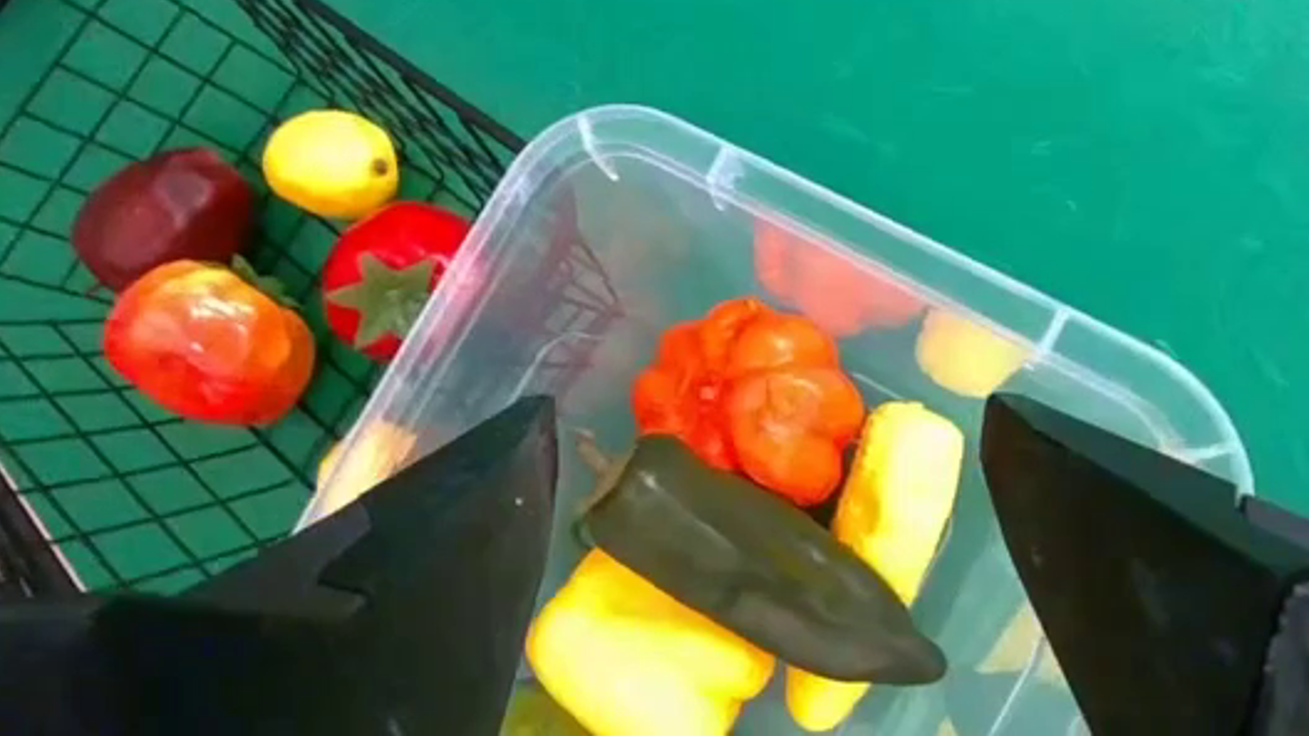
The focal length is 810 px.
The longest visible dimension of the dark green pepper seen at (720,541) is eleven centimetres.
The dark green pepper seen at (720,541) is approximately four centimetres in width.
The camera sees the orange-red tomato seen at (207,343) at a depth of thirty-one centimetres.
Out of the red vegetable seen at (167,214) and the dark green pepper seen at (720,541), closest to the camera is the dark green pepper.
